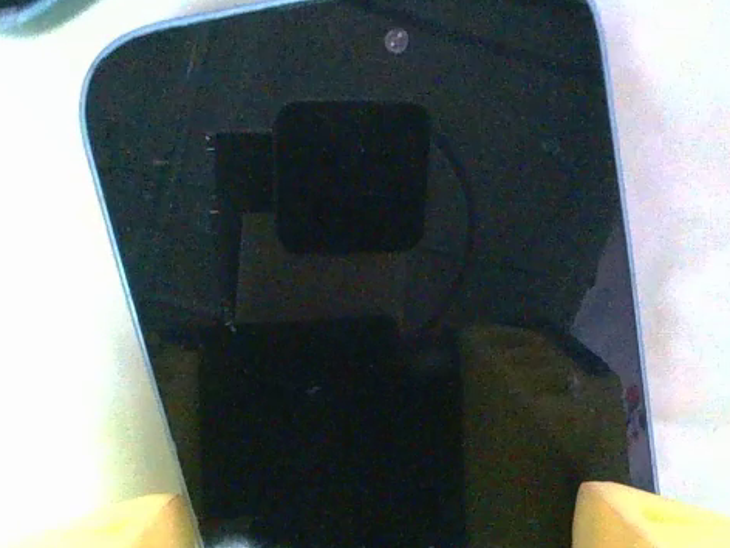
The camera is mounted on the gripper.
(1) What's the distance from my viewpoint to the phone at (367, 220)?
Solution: Roughly 8.5 cm from the viewpoint.
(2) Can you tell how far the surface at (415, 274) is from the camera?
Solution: Looks like 8.6 cm.
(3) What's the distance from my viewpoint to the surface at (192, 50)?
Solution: Depth: 8.0 cm.
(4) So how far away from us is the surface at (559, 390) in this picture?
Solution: It's about 9.0 cm away.
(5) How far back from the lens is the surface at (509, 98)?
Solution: Estimated at 8.3 cm.
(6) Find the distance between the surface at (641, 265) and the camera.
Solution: Estimated at 9.8 cm.
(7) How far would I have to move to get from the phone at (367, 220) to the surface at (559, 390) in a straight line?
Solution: The distance is about 3.9 cm.
